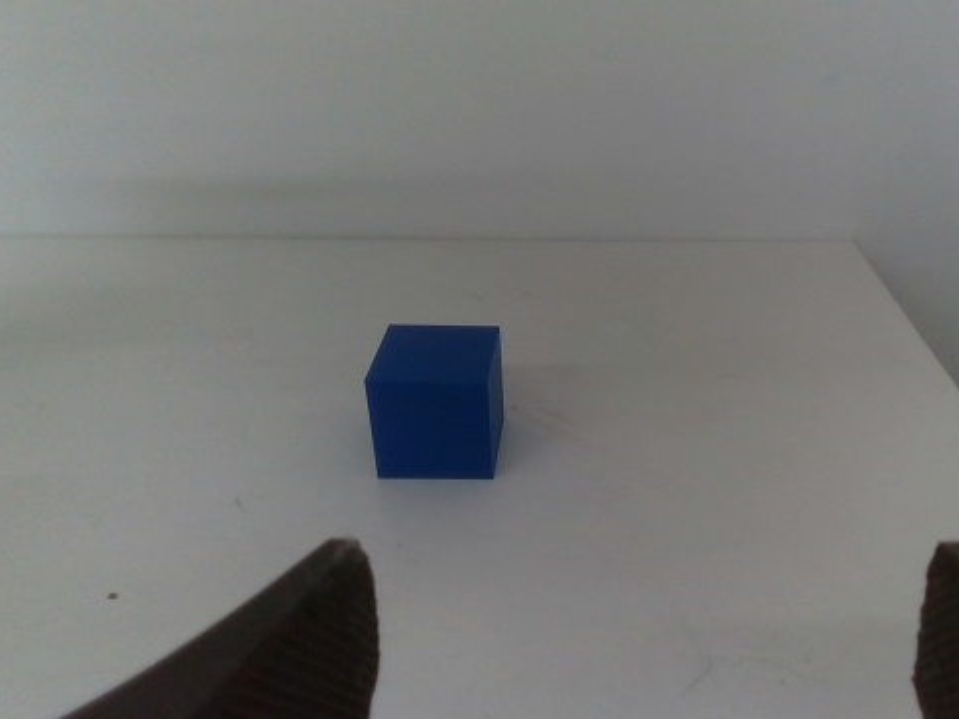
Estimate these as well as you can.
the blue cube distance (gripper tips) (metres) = 0.278
